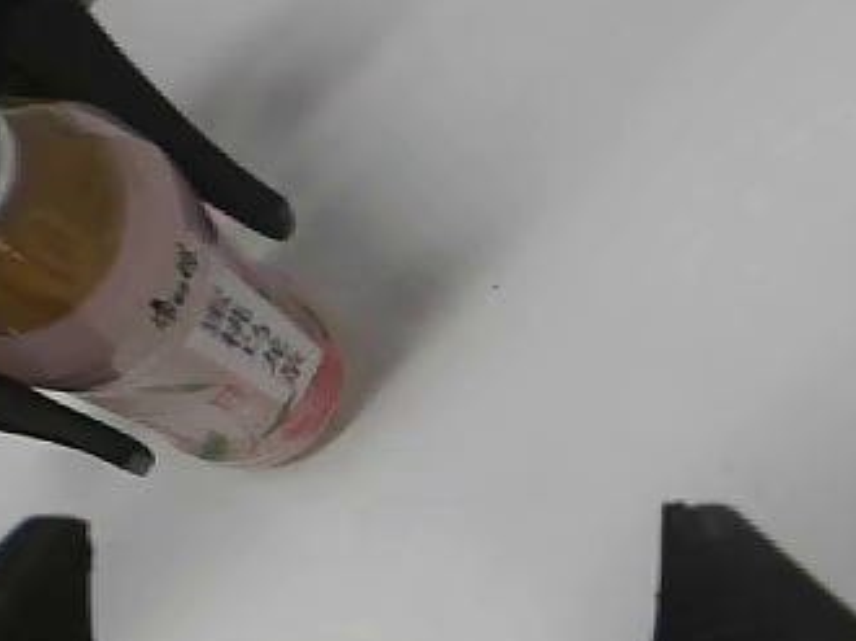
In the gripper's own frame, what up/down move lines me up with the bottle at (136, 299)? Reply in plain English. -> The gripper should go 3.0 centimeters down.
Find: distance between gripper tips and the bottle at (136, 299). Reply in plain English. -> roughly 16.0 centimeters
